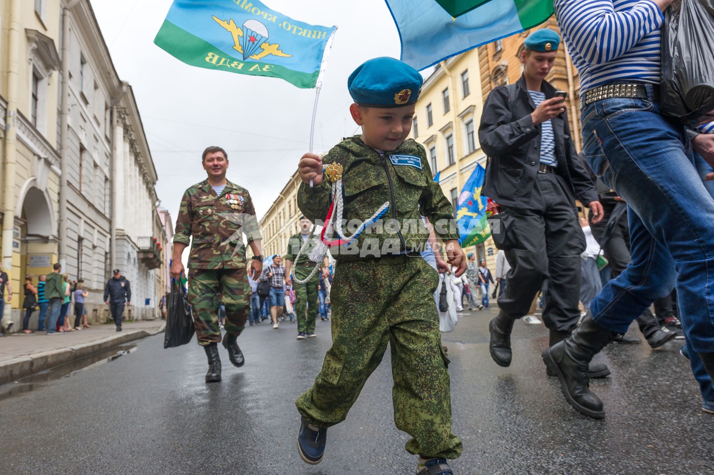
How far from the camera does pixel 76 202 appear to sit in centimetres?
1862

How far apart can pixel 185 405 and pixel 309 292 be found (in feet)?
15.6

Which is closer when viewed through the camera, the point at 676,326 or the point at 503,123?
the point at 503,123

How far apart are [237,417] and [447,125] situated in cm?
2972

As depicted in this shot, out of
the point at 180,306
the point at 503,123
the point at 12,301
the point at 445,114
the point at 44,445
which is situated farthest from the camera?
the point at 445,114

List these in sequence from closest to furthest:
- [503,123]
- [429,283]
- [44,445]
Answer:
[429,283] < [44,445] < [503,123]

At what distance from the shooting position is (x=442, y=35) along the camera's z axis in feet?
9.96

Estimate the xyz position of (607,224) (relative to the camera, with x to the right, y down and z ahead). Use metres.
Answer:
(2.43, -0.13, 5.16)

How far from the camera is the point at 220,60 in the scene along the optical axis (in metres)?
3.05

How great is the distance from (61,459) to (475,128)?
28417mm

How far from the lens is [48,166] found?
50.8 ft

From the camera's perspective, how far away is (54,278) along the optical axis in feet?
41.9

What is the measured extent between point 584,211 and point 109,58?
21.2 meters

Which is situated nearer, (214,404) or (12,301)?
(214,404)

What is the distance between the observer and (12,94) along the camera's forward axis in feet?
42.1

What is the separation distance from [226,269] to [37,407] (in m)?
1.72

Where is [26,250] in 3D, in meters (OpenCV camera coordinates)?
(-9.52, 0.36, 15.34)

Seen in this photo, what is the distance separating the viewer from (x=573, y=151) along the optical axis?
11.8 ft

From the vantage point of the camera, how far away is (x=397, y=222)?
2074 mm

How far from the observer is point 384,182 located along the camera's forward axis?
2107 mm

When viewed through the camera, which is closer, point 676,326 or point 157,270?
point 676,326

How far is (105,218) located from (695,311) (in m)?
25.6

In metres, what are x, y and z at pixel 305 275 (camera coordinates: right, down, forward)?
(-0.77, 0.57, 7.89)
